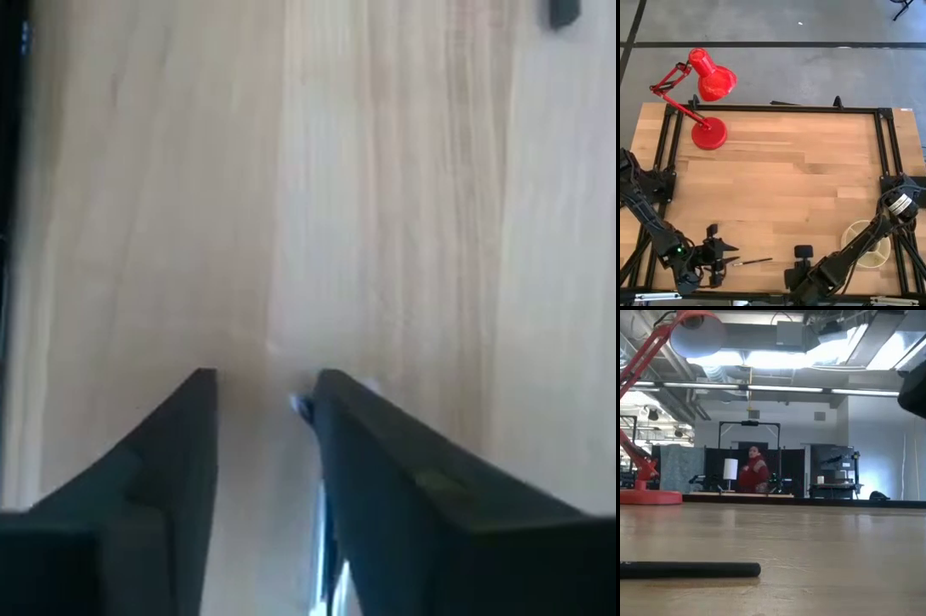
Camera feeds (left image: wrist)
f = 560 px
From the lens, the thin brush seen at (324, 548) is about 4.3 in away.
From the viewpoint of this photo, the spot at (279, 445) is 4.3 in away.
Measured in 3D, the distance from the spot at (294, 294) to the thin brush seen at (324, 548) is 2.0 in.
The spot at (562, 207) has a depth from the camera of 4.7 in.
